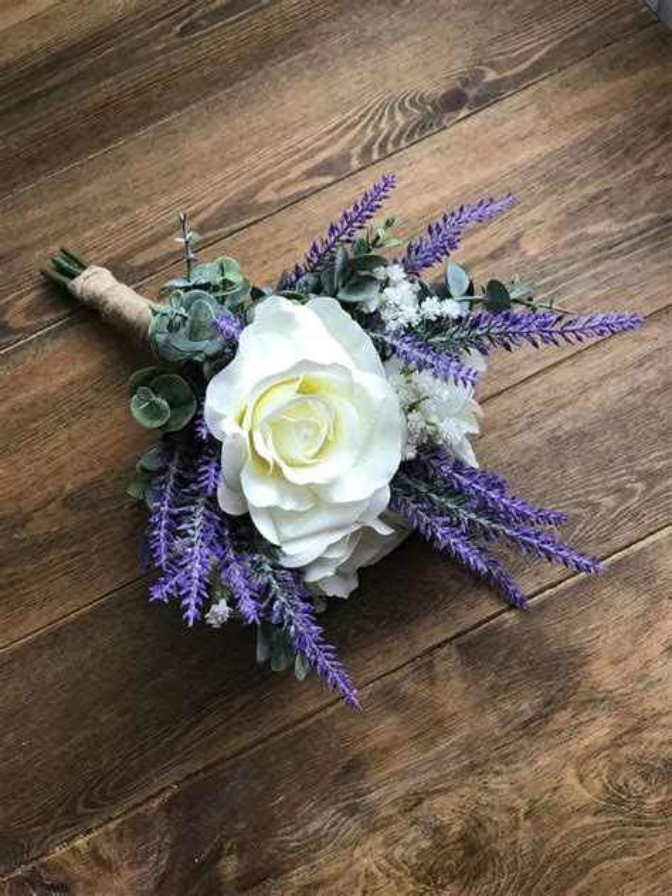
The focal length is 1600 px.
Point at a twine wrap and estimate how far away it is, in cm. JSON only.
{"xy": [114, 302], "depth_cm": 90.6}
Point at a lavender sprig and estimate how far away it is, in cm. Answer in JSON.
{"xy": [533, 329], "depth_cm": 79.0}
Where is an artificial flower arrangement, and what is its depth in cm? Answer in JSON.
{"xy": [323, 423], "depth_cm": 78.7}
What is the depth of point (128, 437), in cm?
92.7
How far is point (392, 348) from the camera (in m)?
0.809
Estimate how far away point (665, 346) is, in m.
0.923
